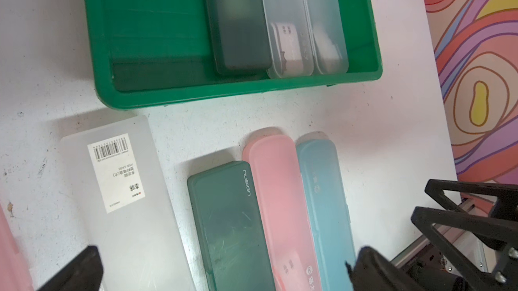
Fingertips to the dark green case located at [221, 189], what's the distance (centimeters)? Tell me briefly.
My estimate: 17.7 centimetres.
Fingertips to the pink plastic pencil case located at [270, 155], what's the distance (centimeters)? Tell me briefly.
My estimate: 22.8 centimetres.
